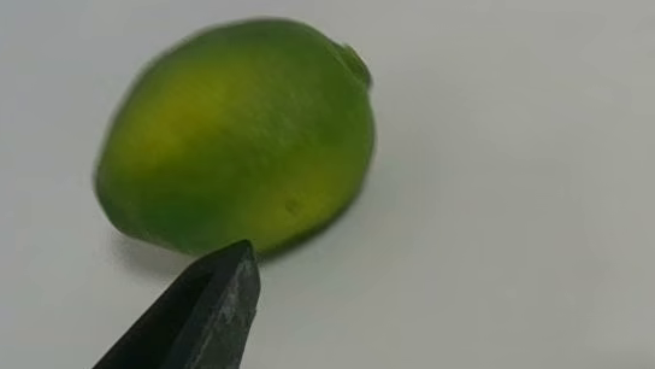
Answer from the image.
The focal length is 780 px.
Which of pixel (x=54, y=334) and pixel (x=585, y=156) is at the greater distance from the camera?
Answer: pixel (x=54, y=334)
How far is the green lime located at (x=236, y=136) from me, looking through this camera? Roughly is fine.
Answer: 23 centimetres
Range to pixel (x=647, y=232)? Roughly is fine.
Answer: 21 centimetres
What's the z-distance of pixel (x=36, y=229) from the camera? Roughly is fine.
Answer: 31 centimetres
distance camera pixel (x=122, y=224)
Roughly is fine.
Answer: 25 centimetres
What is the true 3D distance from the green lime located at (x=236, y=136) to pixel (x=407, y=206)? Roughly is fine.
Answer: 6 centimetres
